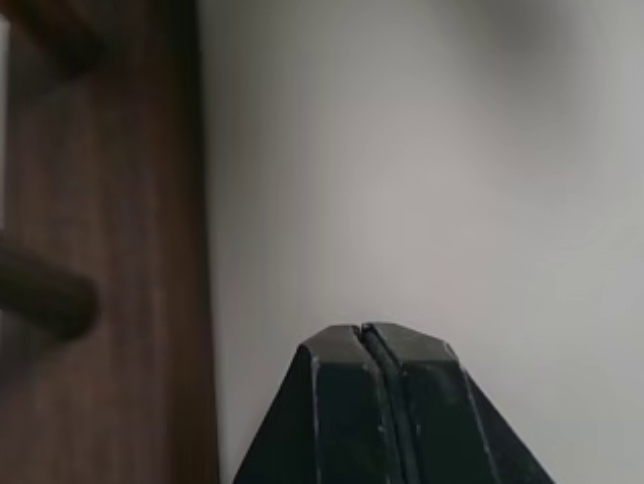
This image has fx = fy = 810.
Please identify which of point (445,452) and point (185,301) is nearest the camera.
Point (445,452)
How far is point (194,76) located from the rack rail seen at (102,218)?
1.1 inches
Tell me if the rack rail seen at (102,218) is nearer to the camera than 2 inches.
No
